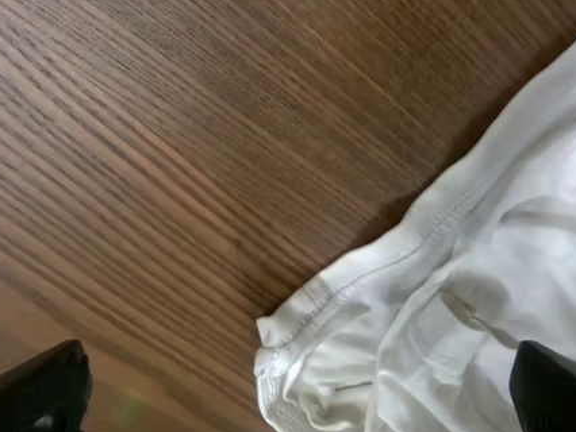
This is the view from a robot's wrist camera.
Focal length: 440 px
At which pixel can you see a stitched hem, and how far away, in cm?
x=413, y=239, 16.4 centimeters
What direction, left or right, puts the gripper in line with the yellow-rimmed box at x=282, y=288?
No yellow-rimmed box in this image
